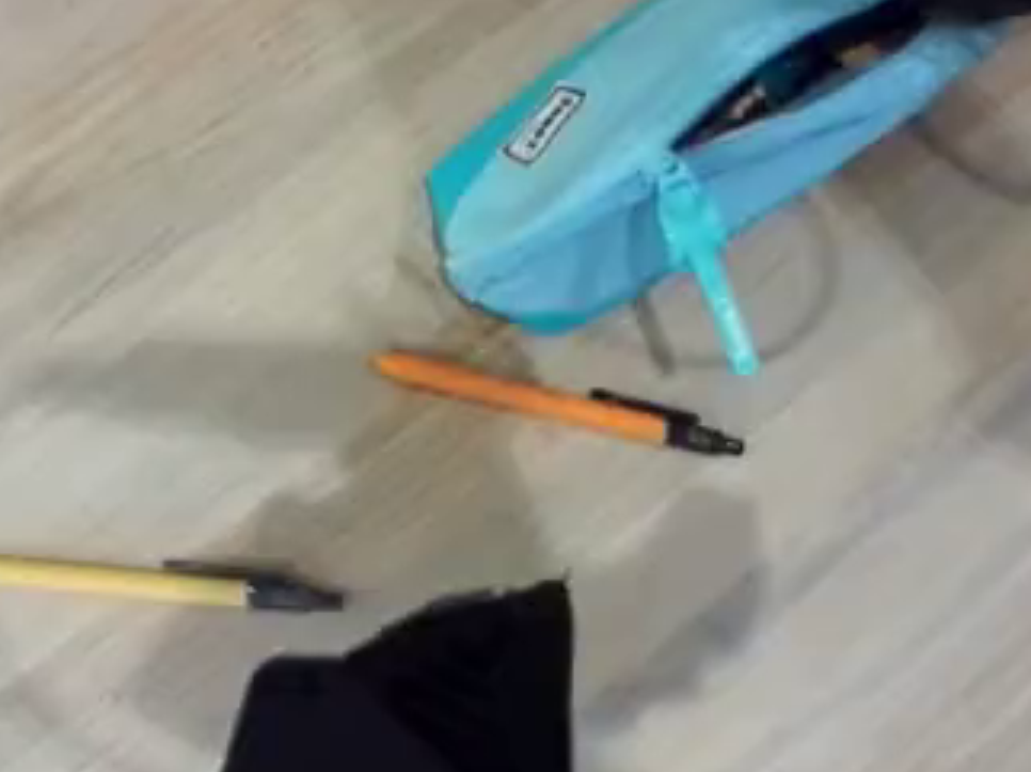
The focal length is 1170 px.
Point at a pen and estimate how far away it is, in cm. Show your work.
Pixel: (625, 418)
Edge pixels: (376, 357), (743, 446)
Apparent size = √((743 - 376)² + (446 - 357)²) = 378 px
Physical size ≈ 14.6 cm
Distance = focal length × physical size / apparent size = 1170 × 14.6 / 378 = 45.2 cm
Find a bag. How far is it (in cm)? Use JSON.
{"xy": [597, 193], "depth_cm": 35.9}
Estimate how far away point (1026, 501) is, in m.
0.499
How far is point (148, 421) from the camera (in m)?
0.421
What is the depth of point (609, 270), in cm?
41.0
